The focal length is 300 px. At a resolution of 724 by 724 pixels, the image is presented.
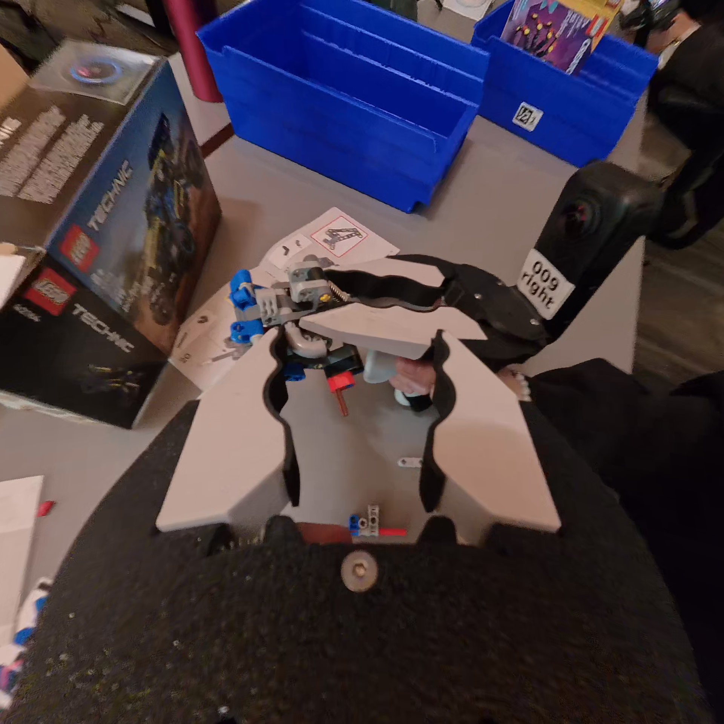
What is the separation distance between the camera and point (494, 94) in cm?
53.0

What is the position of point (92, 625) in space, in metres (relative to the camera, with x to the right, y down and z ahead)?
(-0.042, 0.041, 0.047)

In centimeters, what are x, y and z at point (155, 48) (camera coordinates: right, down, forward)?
(-108.9, -165.4, 160.5)

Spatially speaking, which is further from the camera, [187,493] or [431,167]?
[431,167]

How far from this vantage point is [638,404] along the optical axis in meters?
0.245

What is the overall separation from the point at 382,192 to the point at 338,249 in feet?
0.349

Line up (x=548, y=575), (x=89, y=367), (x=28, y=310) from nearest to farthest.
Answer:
(x=548, y=575) → (x=28, y=310) → (x=89, y=367)

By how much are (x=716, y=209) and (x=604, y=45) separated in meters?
0.603

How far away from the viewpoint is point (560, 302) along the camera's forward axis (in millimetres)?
191

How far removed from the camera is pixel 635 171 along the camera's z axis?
1.855 feet

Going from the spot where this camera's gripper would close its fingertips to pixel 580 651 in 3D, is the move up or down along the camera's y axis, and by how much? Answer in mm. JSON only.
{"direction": "down", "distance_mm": 54}

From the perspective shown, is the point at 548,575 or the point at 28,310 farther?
the point at 28,310

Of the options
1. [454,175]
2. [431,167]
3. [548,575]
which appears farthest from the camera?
[454,175]

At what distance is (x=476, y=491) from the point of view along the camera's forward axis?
6.6 cm

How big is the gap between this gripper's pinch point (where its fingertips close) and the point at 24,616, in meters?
0.298

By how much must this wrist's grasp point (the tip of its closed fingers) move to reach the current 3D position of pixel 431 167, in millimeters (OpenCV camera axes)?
(76, -196, 175)

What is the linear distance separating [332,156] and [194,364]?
11.75 inches

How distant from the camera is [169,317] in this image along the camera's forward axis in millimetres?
274

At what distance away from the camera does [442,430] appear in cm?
8.2

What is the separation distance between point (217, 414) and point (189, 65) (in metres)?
0.547

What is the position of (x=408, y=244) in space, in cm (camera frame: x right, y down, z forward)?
(5.9, -14.7, 38.1)

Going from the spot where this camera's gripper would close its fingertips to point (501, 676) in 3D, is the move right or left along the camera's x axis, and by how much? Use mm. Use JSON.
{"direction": "right", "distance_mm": 18}

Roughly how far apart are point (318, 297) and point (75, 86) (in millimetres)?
240

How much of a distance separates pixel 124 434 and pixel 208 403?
9.16 inches

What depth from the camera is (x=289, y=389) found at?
29.0 cm

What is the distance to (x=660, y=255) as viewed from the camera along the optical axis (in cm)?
153.2

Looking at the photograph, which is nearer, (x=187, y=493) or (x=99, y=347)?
(x=187, y=493)
